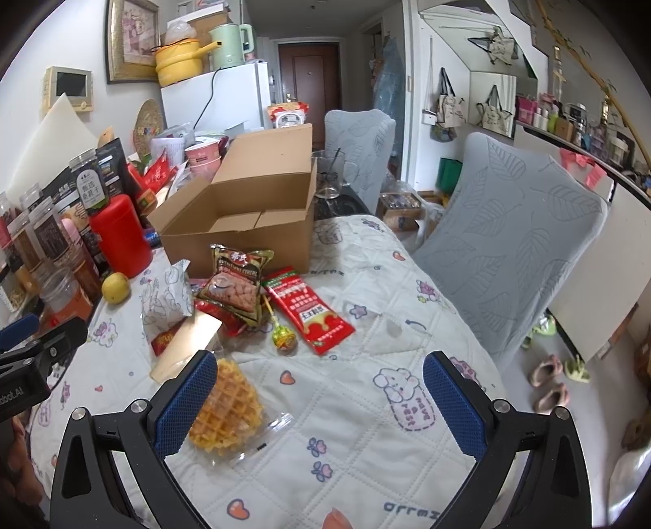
Of pixel [157, 295] and pixel [196, 160], the one with the larger depth is pixel [196, 160].
Of pixel [328, 361] and pixel [201, 114], the one with the larger depth is pixel [201, 114].
Of pixel [482, 112] and pixel [468, 306], the one with the larger depth is pixel [482, 112].
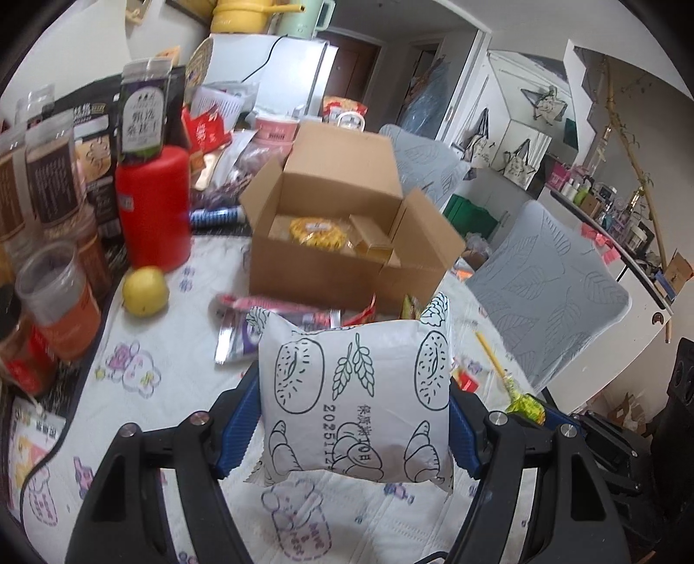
Of pixel [357, 270] and pixel [304, 180], the one with the larger depth is pixel [304, 180].
Of pixel [134, 311] and pixel [220, 174], the one with the larger depth is pixel [220, 174].
Of pixel [226, 296] and pixel [487, 185], the one with the larger depth is pixel [487, 185].
